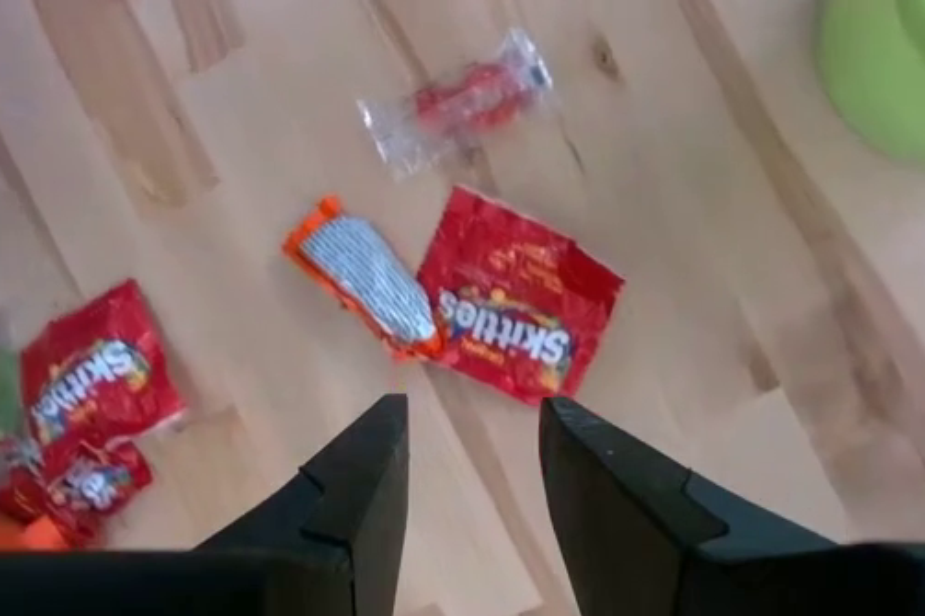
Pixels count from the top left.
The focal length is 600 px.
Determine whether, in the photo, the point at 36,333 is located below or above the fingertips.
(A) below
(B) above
B
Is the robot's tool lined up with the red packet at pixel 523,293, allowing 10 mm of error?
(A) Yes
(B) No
B
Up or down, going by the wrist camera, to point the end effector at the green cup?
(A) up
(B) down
A
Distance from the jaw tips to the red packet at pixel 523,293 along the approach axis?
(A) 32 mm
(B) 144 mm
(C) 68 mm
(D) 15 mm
B
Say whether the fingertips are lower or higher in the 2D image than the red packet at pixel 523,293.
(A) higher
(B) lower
B
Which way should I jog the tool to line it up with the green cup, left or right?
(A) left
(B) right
B
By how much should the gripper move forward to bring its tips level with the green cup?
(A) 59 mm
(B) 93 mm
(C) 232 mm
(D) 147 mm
B
